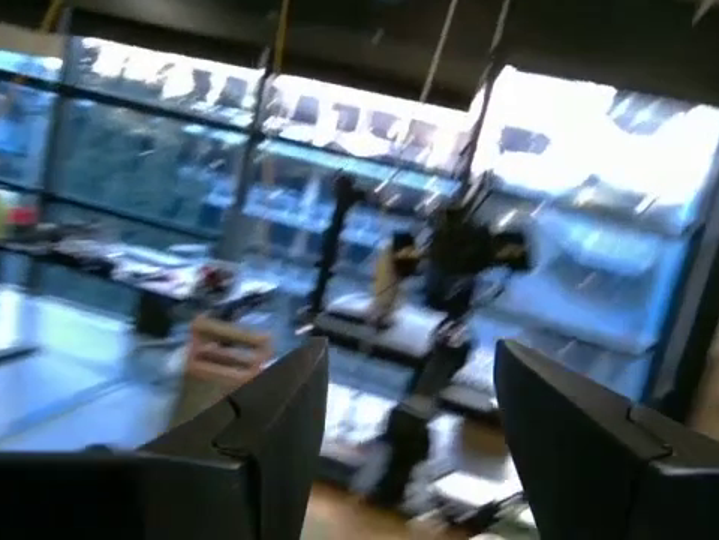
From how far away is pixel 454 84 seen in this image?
2.612m

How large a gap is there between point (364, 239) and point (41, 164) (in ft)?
7.775

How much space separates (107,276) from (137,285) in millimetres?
167

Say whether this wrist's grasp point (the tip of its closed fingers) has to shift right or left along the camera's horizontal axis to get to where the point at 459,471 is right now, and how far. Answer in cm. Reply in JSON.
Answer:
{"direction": "right", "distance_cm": 17.0}

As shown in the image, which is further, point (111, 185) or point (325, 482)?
point (111, 185)

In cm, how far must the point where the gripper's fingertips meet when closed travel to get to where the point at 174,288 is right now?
211.1

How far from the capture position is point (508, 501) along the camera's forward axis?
75.6 centimetres

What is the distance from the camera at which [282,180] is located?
310.0cm

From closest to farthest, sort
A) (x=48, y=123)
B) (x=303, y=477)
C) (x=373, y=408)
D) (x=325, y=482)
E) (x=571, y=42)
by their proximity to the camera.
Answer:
(x=303, y=477) < (x=325, y=482) < (x=373, y=408) < (x=571, y=42) < (x=48, y=123)

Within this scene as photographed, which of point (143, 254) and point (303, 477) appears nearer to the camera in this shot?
point (303, 477)

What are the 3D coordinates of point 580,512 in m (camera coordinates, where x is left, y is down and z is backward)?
(-0.033, 0.036, -0.070)

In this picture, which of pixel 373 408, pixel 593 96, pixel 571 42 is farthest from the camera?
pixel 593 96

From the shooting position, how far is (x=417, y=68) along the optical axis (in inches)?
103.27

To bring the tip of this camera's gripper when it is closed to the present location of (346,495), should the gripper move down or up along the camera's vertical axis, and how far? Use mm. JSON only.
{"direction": "down", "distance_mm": 336}

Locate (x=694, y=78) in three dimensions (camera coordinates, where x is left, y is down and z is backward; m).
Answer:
(-1.542, -0.879, -2.197)

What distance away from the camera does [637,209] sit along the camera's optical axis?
285.4cm

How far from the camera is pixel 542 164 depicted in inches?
113.64

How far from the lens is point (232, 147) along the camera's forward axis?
10.233 ft

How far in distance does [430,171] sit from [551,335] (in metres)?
1.275

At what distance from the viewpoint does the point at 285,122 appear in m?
2.987

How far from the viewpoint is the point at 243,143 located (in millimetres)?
3102

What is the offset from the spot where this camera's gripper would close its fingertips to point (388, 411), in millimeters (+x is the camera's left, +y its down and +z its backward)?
(-35, 202, -649)

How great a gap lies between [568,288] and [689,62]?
134.6 cm

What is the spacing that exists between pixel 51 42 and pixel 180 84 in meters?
0.855

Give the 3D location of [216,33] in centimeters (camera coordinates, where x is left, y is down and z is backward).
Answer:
(82.5, -136.2, -280.7)

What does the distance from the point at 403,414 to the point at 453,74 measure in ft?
7.500
